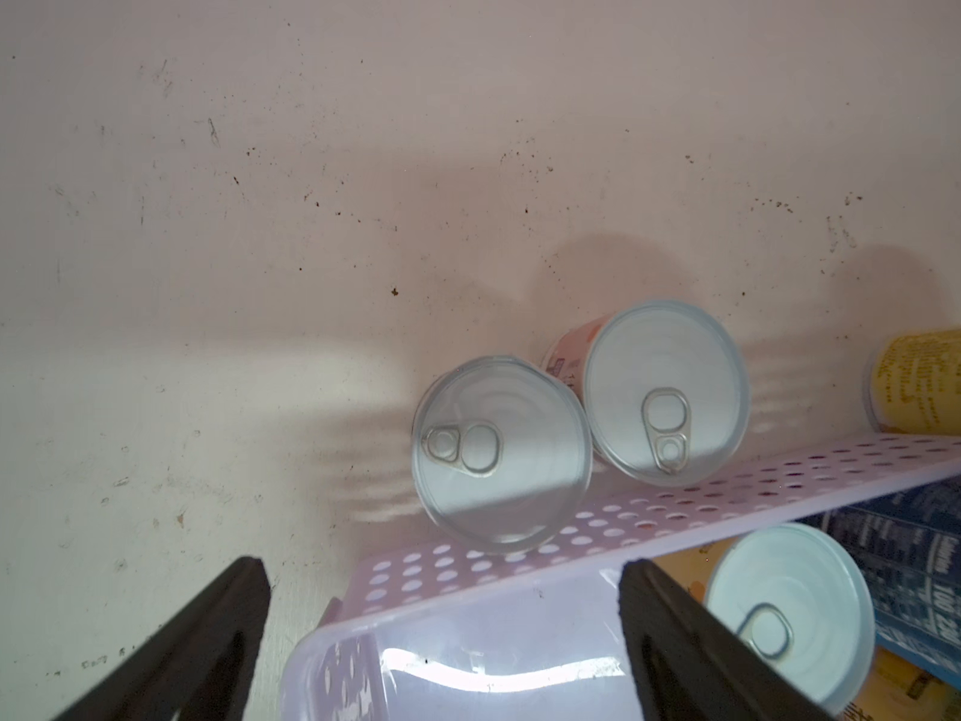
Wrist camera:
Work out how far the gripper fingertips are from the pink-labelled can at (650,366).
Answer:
About 12.8 centimeters straight-line.
